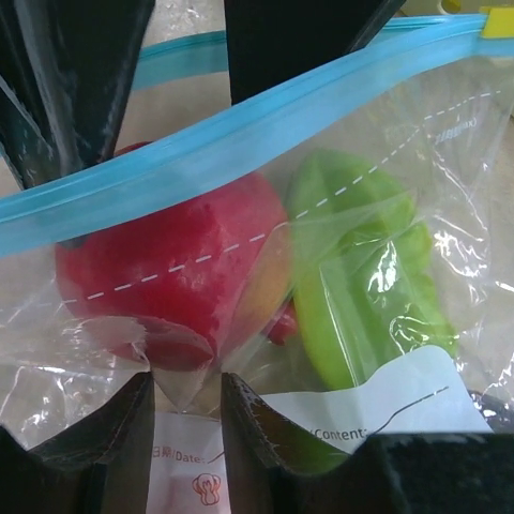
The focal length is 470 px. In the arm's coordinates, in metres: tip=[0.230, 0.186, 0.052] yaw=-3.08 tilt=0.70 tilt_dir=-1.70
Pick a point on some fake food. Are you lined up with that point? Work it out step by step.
Fake food: pixel (171, 269)
Going straight down, the gripper lands at: (187, 377)
Offset right in the picture ≈ -0.009 m
Offset up in the picture ≈ 0.036 m
Picture right, in the arm's axes = (cos(yaw), sin(yaw)) = (cos(-3.08), sin(-3.08)) = (-0.998, -0.062)
Picture up, in the arm's axes = (-sin(yaw), cos(yaw)) = (0.062, -0.998)
Move = offset right × picture right + offset up × picture up = -0.009 × (-0.998, -0.062) + 0.036 × (0.062, -0.998) = (0.011, -0.035) m
New position = tip + move = (0.230, 0.186) + (0.011, -0.035) = (0.241, 0.151) m
Length of the move = √(0.011² + (-0.035)²) = 0.037 m
Lined up (within 0.02 m)? 0.037 ≥ 0.02, so no
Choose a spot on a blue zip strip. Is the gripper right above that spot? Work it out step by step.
Blue zip strip: pixel (0, 214)
Going straight down, the gripper lands at: (187, 377)
Offset right in the picture ≈ -0.041 m
Offset up in the picture ≈ 0.048 m
Picture right, in the arm's axes = (cos(yaw), sin(yaw)) = (cos(-3.08), sin(-3.08)) = (-0.998, -0.062)
Picture up, in the arm's axes = (-sin(yaw), cos(yaw)) = (0.062, -0.998)
Move = offset right × picture right + offset up × picture up = -0.041 × (-0.998, -0.062) + 0.048 × (0.062, -0.998) = (0.044, -0.045) m
New position = tip + move = (0.230, 0.186) + (0.044, -0.045) = (0.274, 0.141) m
Length of the move = √(0.044² + (-0.045)²) = 0.063 m
Lined up (within 0.02 m)? 0.063 ≥ 0.02, so no
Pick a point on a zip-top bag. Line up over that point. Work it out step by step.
Zip-top bag: pixel (0, 311)
Going straight down, the gripper lands at: (187, 377)
Offset right in the picture ≈ -0.067 m
Offset up in the picture ≈ 0.015 m
Picture right, in the arm's axes = (cos(yaw), sin(yaw)) = (cos(-3.08), sin(-3.08)) = (-0.998, -0.062)
Picture up, in the arm's axes = (-sin(yaw), cos(yaw)) = (0.062, -0.998)
Move = offset right × picture right + offset up × picture up = -0.067 × (-0.998, -0.062) + 0.015 × (0.062, -0.998) = (0.068, -0.011) m
New position = tip + move = (0.230, 0.186) + (0.068, -0.011) = (0.298, 0.175) m
Length of the move = √(0.068² + (-0.011)²) = 0.069 m
Lined up before the move (within 0.02 m)? 0.069 ≥ 0.02, so no
